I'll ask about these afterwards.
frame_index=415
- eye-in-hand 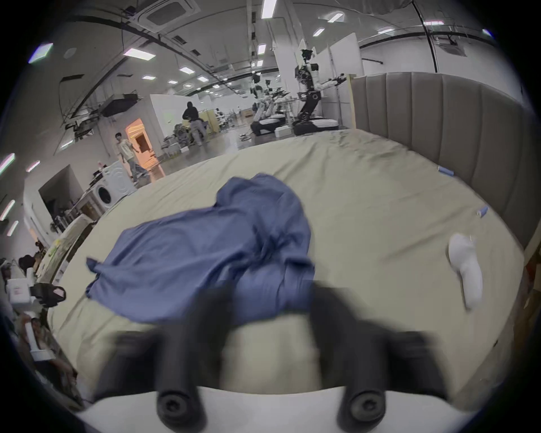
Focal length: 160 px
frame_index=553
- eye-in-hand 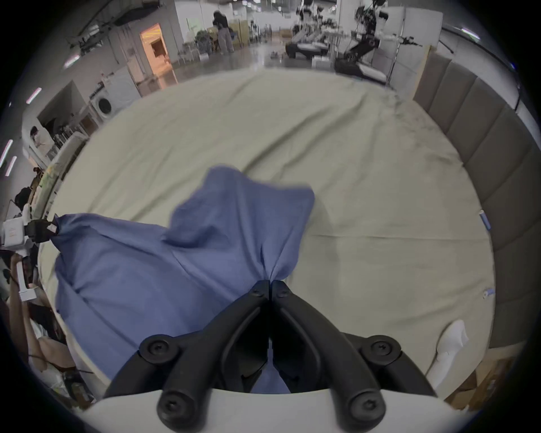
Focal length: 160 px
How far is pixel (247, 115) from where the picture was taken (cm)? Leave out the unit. 31.2
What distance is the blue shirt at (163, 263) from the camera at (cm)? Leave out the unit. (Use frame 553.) 16.1
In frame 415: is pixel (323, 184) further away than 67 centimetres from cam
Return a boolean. False
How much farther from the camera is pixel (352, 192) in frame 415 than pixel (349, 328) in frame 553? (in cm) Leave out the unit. 19.3
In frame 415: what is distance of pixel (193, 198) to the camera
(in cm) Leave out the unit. 49.7
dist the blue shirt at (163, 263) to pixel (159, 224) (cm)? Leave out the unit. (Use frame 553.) 7.6
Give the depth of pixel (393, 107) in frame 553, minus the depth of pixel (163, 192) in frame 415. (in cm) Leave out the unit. -30.6
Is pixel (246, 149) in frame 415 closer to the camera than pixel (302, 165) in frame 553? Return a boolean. False
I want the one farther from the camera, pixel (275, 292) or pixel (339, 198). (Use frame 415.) pixel (339, 198)
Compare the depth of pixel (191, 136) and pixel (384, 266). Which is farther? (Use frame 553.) pixel (191, 136)
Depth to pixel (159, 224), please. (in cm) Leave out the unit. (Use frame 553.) 20.7
